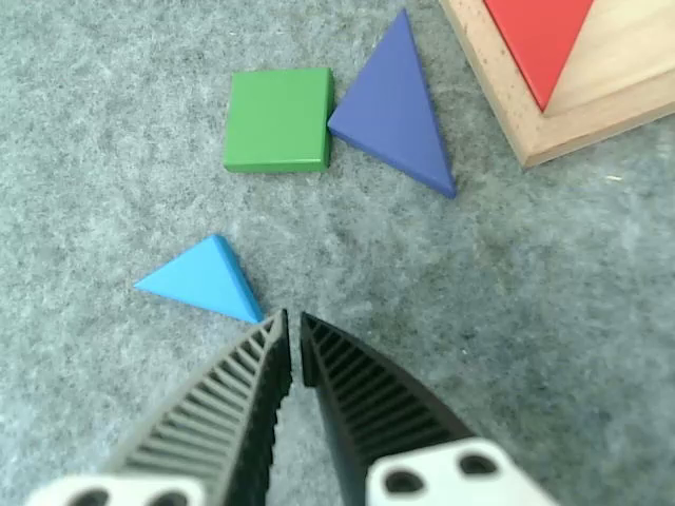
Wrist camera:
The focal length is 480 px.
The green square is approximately 0.035 m in width.
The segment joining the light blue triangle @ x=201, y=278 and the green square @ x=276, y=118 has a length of 0.059 m.
